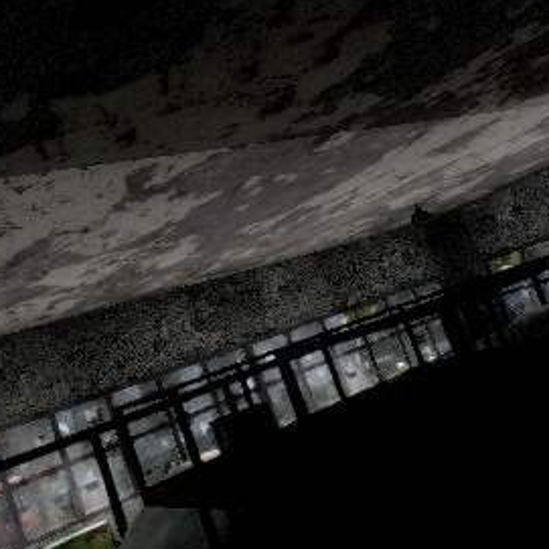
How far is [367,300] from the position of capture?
779 inches

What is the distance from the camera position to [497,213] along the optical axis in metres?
20.8

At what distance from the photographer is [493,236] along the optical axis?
69.1 feet

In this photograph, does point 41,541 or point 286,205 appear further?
point 41,541

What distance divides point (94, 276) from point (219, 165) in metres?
4.59

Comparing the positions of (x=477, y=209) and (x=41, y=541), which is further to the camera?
(x=477, y=209)

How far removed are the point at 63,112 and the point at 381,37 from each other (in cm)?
273

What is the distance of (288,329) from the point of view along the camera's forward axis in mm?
17874

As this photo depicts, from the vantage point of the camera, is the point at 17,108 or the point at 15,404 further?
the point at 15,404

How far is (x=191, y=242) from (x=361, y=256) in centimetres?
984

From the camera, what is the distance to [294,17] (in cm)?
461

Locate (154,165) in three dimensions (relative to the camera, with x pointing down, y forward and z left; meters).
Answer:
(-1.13, 6.58, 1.24)

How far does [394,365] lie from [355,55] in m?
41.3

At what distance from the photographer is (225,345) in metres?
16.6

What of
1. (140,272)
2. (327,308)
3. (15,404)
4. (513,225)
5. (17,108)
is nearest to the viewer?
(17,108)

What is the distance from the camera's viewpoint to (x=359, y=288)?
775 inches

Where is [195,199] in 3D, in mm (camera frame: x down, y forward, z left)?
(-1000, 8479, 1056)

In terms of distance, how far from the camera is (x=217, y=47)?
4620 millimetres

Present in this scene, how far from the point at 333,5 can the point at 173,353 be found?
476 inches

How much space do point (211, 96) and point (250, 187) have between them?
3509 mm

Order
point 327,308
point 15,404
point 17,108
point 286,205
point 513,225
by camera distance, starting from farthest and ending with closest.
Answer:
point 513,225 → point 327,308 → point 15,404 → point 286,205 → point 17,108

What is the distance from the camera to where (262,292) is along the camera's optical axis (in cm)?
1769

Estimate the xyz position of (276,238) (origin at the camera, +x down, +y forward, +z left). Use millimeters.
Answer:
(-811, 14056, -14)
